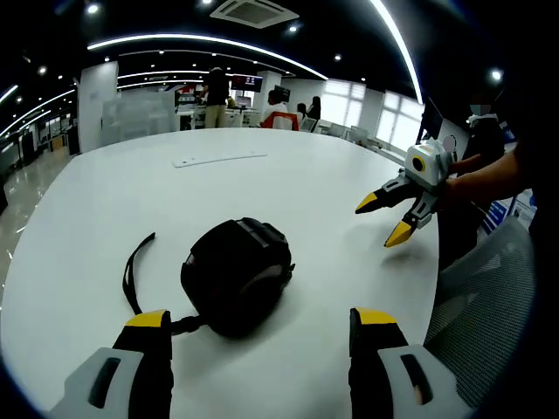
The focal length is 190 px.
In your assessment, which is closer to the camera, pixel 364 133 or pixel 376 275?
pixel 376 275

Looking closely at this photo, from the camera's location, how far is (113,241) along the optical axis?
19.2cm

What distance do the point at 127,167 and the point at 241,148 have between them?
373 millimetres

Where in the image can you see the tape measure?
(238, 273)

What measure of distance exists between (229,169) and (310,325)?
371 mm

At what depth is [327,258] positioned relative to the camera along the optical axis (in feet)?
0.74

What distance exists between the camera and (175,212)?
263mm

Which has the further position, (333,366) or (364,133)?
(364,133)

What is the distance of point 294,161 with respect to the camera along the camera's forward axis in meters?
0.54

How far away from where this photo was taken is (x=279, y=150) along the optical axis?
62.6cm

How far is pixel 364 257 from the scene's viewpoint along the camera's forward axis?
23.6 cm

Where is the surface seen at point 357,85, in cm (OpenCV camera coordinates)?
(272.8, -427.3, 410.0)

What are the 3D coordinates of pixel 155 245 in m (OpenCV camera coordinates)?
(-0.147, 0.030, 0.203)

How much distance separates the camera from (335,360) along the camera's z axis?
123 mm

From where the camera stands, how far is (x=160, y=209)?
0.871 feet

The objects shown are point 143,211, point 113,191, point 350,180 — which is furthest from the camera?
point 350,180

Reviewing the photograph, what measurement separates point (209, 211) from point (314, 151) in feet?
1.88

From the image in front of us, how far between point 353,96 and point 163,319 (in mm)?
6487
